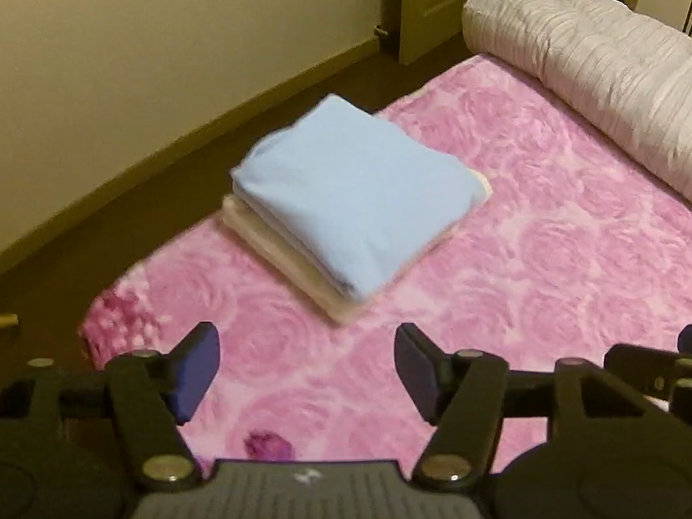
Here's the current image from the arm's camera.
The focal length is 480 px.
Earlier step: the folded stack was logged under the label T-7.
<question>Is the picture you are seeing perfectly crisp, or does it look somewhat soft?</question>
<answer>It looks somewhat soft, with fine details slightly blurred.</answer>
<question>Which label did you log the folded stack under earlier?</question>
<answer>The folded stack was logged under the label T-7.</answer>
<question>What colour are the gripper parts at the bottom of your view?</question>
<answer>They are mostly black or dark grey.</answer>
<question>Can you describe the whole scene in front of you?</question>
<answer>A pink rose-patterned blanket is spread out, with a light blue folded cloth stacked on a cream one on top of it. A rolled white quilt lies at the upper right, and a plain wall and dark floor are on the left. Your dark gripper parts are visible along the bottom.</answer>
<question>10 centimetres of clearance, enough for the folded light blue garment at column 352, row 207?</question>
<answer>No</answer>
